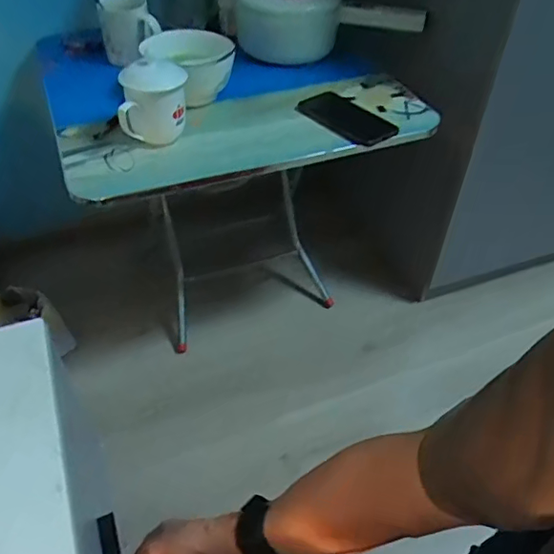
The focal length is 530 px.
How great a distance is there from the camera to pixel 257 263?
1.353 metres

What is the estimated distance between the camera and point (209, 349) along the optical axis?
1.265m

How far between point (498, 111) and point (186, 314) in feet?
2.538

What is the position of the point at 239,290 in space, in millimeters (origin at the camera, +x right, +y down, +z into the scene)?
(-92, 34, 1305)

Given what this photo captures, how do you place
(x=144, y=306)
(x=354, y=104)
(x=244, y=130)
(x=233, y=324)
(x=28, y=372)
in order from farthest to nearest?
(x=144, y=306), (x=233, y=324), (x=354, y=104), (x=244, y=130), (x=28, y=372)

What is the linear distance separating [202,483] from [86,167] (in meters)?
0.621

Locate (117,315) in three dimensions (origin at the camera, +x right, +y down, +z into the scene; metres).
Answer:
(-0.431, 0.104, 1.438)

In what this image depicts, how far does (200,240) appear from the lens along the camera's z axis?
1.437 m

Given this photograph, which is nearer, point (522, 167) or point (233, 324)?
point (522, 167)

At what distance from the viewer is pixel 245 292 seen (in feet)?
4.287

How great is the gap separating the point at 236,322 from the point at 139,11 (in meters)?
0.682

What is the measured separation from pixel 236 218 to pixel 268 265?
15.3 centimetres

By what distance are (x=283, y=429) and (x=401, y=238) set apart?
64.4 centimetres

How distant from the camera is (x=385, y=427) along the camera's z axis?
1.020 meters

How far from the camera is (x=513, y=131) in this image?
1.012 meters

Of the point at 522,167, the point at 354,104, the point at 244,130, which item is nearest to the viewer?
the point at 244,130

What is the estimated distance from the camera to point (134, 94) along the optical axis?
0.740 metres

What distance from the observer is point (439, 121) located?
0.901 m

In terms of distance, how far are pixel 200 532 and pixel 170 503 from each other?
0.494 m

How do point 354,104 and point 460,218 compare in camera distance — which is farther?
point 460,218

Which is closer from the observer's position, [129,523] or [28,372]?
[28,372]

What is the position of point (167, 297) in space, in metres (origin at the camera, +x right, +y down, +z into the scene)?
(-0.293, 0.055, 1.430)

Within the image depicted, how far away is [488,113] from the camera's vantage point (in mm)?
918
